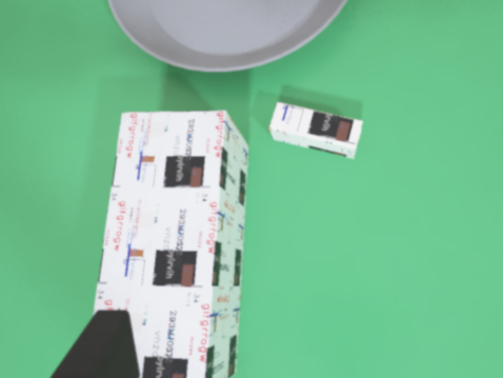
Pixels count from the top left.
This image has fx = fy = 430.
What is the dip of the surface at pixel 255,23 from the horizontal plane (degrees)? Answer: 0
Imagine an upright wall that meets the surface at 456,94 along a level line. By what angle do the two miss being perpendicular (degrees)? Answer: 0
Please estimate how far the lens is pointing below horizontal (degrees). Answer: 73
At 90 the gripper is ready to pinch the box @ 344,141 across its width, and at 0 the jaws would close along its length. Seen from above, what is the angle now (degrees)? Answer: 17
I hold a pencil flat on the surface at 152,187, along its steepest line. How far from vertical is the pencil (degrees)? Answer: 90
